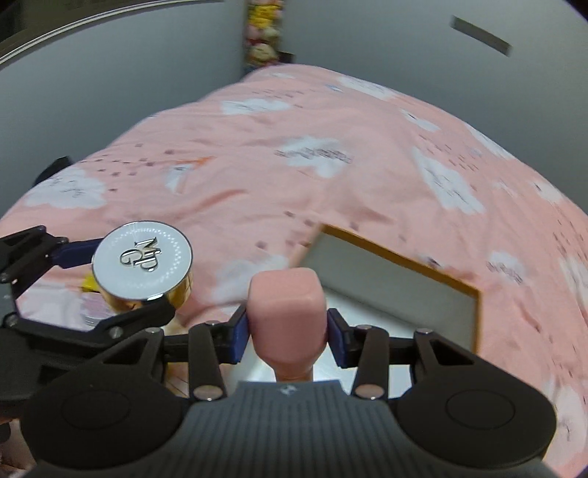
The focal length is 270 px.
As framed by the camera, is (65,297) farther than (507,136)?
No

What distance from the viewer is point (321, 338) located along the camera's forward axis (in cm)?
12.0

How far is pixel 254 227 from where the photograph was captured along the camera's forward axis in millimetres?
416

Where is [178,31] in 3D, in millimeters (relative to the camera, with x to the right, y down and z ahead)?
(-655, -1287, 1156)

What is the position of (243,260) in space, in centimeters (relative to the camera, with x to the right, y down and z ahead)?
(-6.3, 1.6, 38.2)

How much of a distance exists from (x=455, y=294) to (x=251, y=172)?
43.0 cm

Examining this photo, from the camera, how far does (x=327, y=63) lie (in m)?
1.699

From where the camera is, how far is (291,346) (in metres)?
0.117

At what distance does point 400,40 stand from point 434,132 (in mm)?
1178

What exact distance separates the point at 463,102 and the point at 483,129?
0.239 metres

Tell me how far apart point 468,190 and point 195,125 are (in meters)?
0.737

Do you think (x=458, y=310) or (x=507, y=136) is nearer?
(x=458, y=310)

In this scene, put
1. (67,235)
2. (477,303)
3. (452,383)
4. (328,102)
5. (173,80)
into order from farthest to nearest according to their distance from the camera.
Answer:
(173,80)
(328,102)
(67,235)
(477,303)
(452,383)

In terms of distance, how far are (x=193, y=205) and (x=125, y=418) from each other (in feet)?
1.464

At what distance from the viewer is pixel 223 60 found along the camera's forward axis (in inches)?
64.39

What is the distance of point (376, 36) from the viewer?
1.394 m

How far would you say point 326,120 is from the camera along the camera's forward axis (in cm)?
62.0

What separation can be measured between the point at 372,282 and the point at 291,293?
0.249 metres

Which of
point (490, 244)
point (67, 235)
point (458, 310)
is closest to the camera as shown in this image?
point (458, 310)

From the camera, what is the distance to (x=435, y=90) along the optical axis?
4.834 feet

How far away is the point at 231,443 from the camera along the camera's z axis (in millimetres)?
41

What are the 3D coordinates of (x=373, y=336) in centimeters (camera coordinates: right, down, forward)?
(2.9, 3.1, 9.0)
